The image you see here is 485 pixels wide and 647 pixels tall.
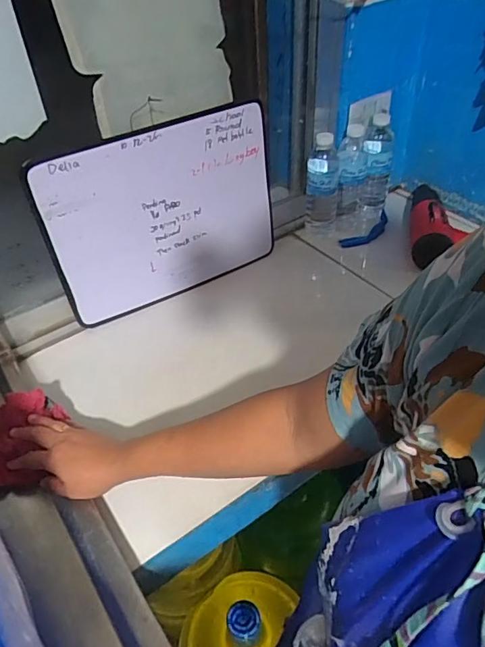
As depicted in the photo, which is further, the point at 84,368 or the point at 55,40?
the point at 84,368

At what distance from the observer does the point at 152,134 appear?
28.66 inches

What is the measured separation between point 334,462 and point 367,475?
133 millimetres

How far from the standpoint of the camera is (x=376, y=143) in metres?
0.975

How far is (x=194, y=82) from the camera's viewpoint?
2.517 feet

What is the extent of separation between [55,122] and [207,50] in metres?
0.262

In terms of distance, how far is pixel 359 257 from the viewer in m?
0.979

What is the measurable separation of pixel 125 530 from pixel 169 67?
623 mm

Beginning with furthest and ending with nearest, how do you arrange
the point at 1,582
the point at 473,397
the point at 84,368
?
the point at 84,368 → the point at 1,582 → the point at 473,397

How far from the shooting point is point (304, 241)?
989 millimetres

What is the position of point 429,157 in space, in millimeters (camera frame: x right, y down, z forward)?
(388, -346, 1029)

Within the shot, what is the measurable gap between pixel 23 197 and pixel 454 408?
2.106 feet

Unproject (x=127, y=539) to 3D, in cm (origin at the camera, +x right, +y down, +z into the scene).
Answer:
(-13.4, 25.2, 57.6)

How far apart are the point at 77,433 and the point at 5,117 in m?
0.404

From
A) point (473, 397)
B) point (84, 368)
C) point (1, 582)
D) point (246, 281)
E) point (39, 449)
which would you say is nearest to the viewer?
point (473, 397)

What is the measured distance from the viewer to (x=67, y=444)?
581mm

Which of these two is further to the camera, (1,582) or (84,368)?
(84,368)

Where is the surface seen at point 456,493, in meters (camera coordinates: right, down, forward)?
(0.106, 0.084, 0.245)

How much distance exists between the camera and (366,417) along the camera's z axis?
14.88 inches

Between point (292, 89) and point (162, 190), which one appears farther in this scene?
point (292, 89)

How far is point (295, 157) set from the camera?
41.64 inches

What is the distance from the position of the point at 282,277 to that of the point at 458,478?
716mm

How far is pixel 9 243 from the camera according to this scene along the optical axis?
0.717 meters
